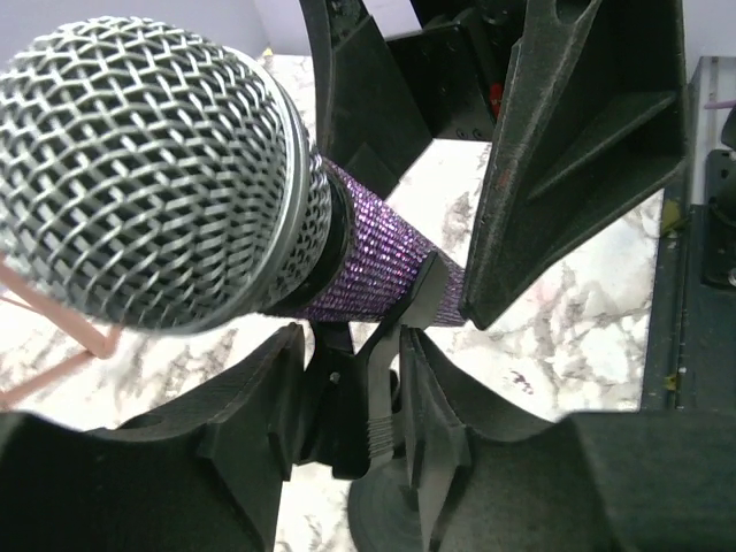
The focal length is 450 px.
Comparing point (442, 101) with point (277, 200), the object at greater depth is point (442, 101).
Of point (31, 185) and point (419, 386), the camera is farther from point (419, 386).
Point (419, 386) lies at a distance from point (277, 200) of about five centimetres.
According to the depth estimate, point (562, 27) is ten centimetres from the camera.
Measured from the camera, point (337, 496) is thirty-six centimetres away.
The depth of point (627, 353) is thirty-nine centimetres.
